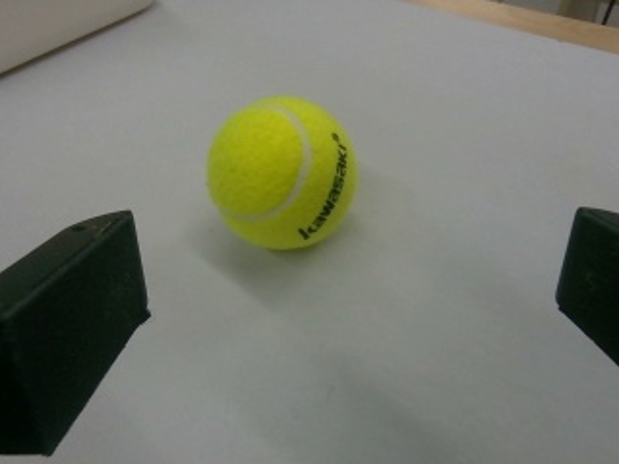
[request] Find out if point (x=207, y=348) is farther than 20cm from the camera
Return a boolean.
[reply] false
[request] Which is nearer to the camera, would you say: point (x=76, y=78) or point (x=409, y=360)?
[reply] point (x=409, y=360)
[request] distance camera point (x=449, y=347)
[reply] 16.5cm
[request] More than 9cm between the camera and point (x=312, y=316)? Return a boolean.
[reply] true
[request] Tell me how far into the scene point (x=523, y=335) sits, measured from the camera.
[reply] 16.6cm
[request] Point (x=581, y=95) — depth?
[reply] 27.6cm
[request] I'm wondering how far point (x=523, y=335) is from point (x=581, y=95).
[reply] 19.9cm
